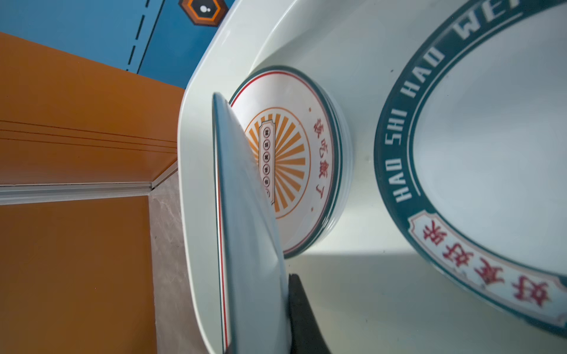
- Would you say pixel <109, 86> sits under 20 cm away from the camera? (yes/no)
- No.
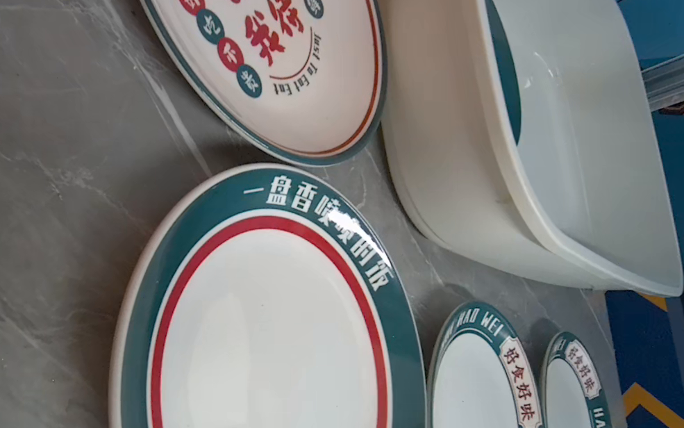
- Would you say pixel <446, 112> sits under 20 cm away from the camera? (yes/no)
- No.
